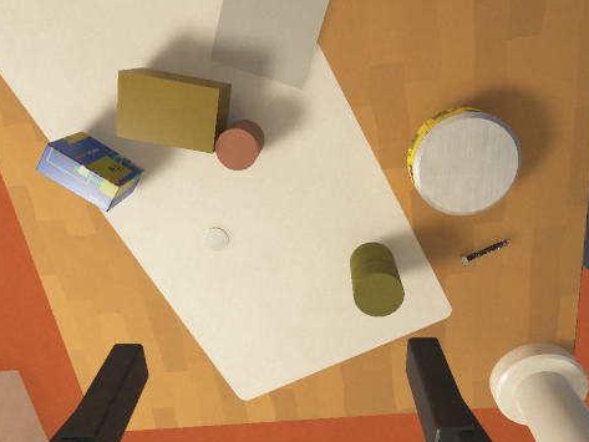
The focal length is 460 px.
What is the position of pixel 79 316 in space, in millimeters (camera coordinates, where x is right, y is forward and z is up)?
(-223, 477, -99)

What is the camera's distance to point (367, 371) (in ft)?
1.57

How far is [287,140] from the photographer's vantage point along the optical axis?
15.57 inches

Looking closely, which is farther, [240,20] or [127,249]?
[127,249]

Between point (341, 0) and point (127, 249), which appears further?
point (127, 249)

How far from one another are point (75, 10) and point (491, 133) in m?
0.34

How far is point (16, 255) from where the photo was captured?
1466 millimetres

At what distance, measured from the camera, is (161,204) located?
42.5 centimetres

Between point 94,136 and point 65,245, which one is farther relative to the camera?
point 65,245

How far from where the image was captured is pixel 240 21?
1.184 feet

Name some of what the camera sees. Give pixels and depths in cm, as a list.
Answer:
- bolt (483, 252): 41.4 cm
- coin (216, 239): 43.2 cm
- cylinder (239, 145): 35.6 cm
- can (463, 161): 35.7 cm
- block (172, 108): 34.5 cm
- tile (270, 26): 36.1 cm

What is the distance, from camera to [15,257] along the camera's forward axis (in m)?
1.47

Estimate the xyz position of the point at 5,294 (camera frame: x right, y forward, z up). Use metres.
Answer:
(-0.950, 1.522, -0.242)

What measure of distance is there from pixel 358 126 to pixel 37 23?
27.5 centimetres

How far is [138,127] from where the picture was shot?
0.35 m

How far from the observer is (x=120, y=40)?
37.5cm

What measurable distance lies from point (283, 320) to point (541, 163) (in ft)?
0.92

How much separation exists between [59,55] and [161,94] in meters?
0.11
